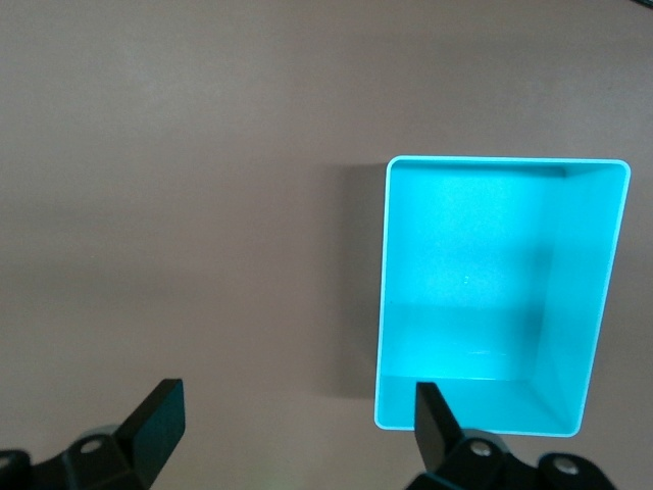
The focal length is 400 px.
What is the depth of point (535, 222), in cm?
49.7
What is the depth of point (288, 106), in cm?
49.0
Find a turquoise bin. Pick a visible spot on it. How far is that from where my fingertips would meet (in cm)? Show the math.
Where the fingertips would meet: at (302, 390), depth ≈ 16.4 cm
Turquoise bin: at (500, 245), depth ≈ 50.7 cm
Forward = object depth − fingertip depth = 50.7 − 16.4 = 34.3 cm
Right of the fingertips ≈ 23.2 cm
Down from the fingertips ≈ -6.1 cm
Straight-line distance = √(forward² + right² + down²) = √(34.3² + 23.2² + (-6.1)²) = 41.9 cm
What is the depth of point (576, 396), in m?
0.428
